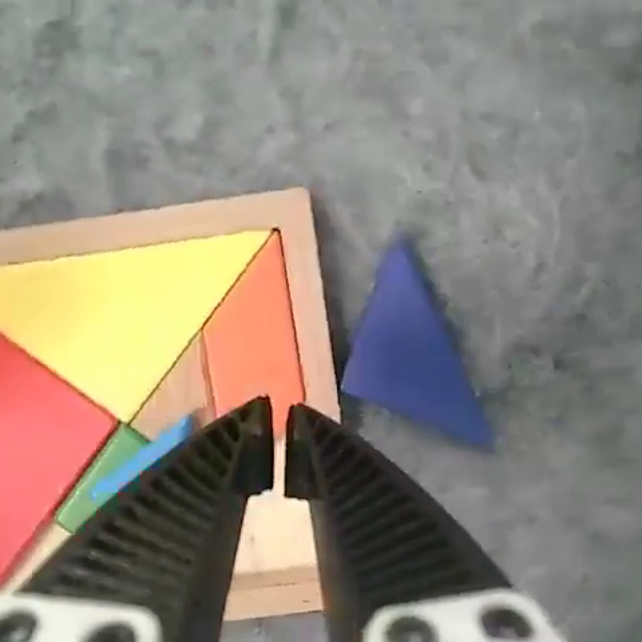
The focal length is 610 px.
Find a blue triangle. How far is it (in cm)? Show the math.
Location: (409, 356)
Edge pixels: (342, 382), (456, 337)
Apparent size = √((456 - 342)² + (382 - 337)²) = 123 px
True size ≈ 3.4 cm
Distance = focal length · true size / apparent size = 610 · 3.4 / 123 = 16.9 cm
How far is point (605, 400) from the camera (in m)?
0.180
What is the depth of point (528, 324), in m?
0.179
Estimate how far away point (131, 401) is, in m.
0.172
